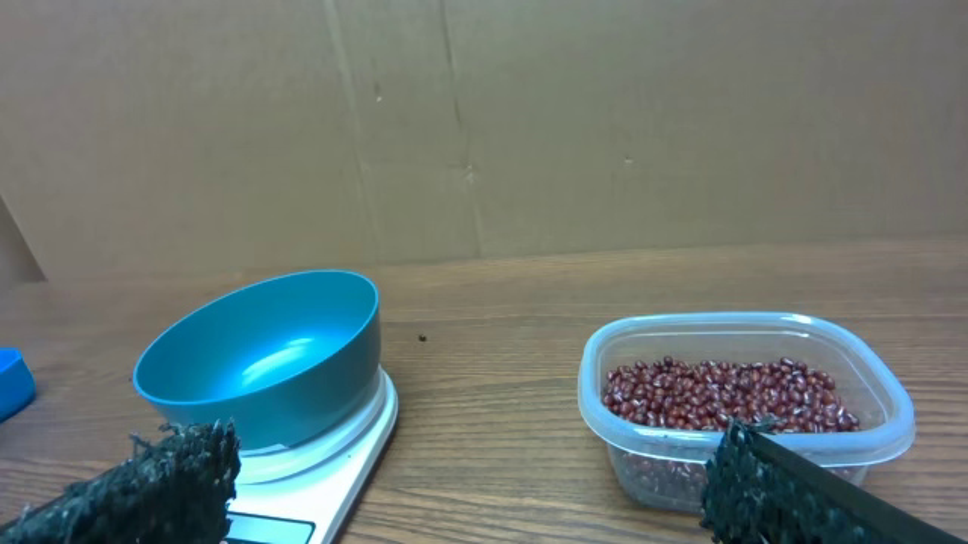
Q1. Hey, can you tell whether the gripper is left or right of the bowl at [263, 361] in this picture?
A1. right

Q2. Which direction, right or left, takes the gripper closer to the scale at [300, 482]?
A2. left

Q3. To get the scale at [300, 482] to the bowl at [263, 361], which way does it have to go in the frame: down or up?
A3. up

